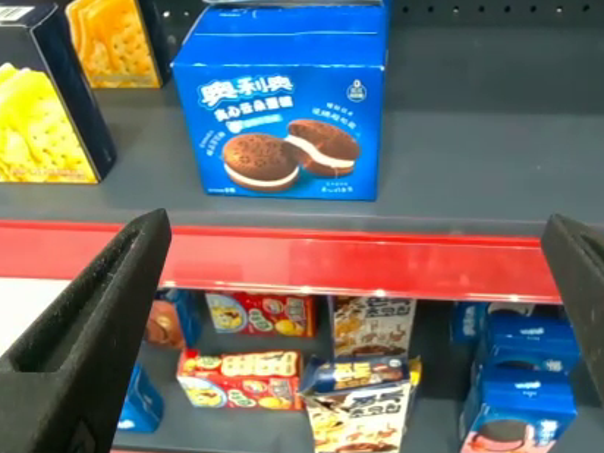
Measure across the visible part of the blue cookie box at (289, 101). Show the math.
Real size ≈ 9.7 cm
Edges: (180, 100), (381, 102)
Size in the image = √((381 − 180)² + (102 − 100)²) = 201 px
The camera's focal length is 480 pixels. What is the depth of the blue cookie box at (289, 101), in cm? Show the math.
Depth = focal length × real size / size in the image = 480 × 9.7 / 201 = 23.2 cm
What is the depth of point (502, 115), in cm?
34.5
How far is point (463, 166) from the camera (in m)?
0.301
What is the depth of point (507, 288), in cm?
26.4
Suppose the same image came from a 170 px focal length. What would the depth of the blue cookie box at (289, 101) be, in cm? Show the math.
Depth = focal length × real size / size in the image = 170 × 9.7 / 201 = 8.2 cm
